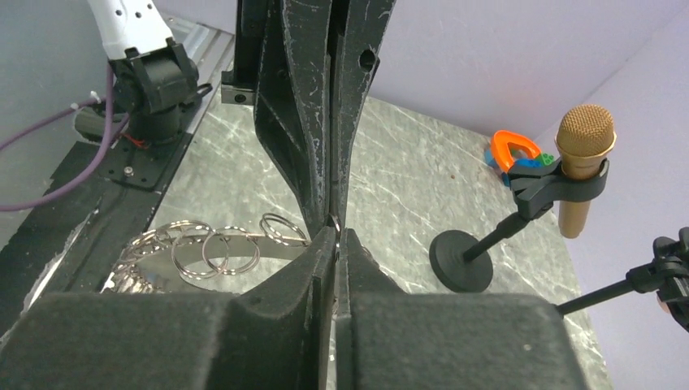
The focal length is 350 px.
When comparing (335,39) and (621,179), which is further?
(621,179)

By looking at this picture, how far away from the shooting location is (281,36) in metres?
0.157

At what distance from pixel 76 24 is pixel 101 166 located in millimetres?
310

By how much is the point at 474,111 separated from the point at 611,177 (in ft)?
0.992

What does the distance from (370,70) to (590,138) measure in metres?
0.261

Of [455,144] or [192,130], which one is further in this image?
[455,144]

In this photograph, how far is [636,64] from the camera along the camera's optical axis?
65.9cm

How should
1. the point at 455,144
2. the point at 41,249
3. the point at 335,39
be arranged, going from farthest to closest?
1. the point at 455,144
2. the point at 41,249
3. the point at 335,39

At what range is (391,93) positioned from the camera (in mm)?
784

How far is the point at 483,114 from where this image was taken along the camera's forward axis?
81.3cm

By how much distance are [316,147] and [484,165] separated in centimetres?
66.5

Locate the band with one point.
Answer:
(187, 253)

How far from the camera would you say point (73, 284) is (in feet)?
1.241

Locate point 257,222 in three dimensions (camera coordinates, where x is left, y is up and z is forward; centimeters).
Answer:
(13.2, -4.1, 50.1)

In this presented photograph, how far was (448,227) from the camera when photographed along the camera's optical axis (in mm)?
609

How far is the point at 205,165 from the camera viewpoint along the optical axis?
521 mm

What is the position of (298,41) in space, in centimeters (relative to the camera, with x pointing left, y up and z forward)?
(2.1, 6.0, 14.0)

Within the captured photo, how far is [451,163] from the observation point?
2.324 ft
